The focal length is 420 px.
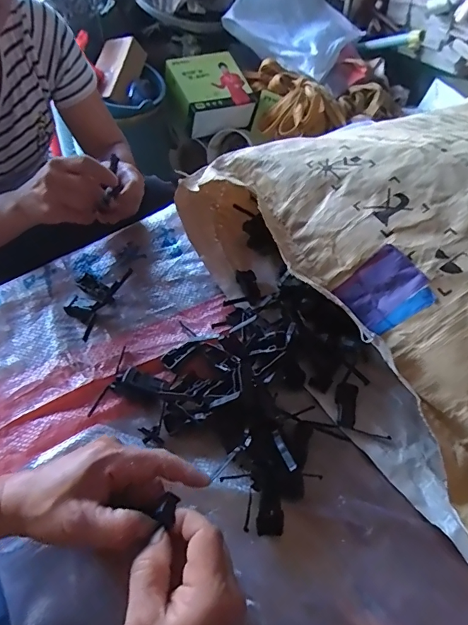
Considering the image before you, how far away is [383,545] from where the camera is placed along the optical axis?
13.68 inches

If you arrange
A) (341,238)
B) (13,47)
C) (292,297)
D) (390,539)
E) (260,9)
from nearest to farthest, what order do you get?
(390,539) < (341,238) < (292,297) < (13,47) < (260,9)

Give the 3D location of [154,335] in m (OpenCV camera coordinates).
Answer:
(-0.089, 0.026, 0.470)

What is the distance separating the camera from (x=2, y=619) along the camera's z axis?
1.140 ft

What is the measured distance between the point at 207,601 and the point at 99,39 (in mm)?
1609

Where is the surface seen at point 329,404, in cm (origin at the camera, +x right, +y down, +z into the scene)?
(9.7, 9.4, 43.1)

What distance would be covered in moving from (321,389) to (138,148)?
1455 mm

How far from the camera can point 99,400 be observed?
402 mm

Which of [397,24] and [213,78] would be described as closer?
[213,78]

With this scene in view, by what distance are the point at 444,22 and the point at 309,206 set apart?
175.8cm

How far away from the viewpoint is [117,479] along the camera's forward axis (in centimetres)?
30.5

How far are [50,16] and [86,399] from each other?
2.090 feet

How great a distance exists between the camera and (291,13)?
1.69 meters

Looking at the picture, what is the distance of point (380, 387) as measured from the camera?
1.454ft

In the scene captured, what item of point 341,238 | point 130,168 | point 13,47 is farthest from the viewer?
point 13,47

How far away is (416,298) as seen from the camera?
14.56 inches

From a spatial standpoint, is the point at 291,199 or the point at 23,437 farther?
the point at 291,199

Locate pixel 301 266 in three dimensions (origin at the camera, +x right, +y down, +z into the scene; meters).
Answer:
(0.067, -0.046, 0.420)

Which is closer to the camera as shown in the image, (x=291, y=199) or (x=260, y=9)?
(x=291, y=199)

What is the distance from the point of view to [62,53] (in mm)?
685

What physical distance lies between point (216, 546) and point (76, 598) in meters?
0.18

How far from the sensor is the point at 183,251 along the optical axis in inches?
22.37

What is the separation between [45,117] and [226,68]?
0.99 meters
